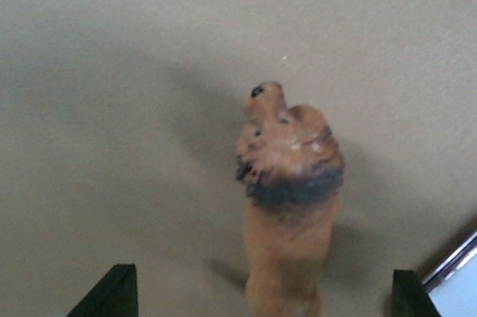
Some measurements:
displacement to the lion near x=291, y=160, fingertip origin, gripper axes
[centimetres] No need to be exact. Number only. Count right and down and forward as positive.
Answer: +1, -6, -5
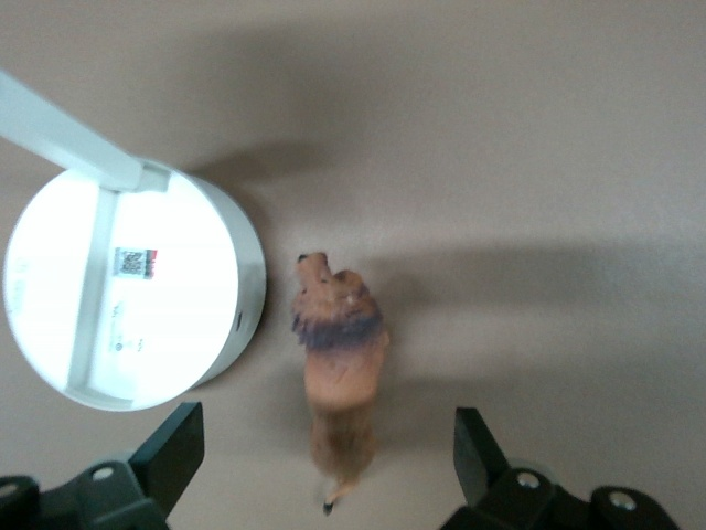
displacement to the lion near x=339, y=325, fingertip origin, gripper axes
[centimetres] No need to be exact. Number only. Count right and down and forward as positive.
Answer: +0, -5, -2
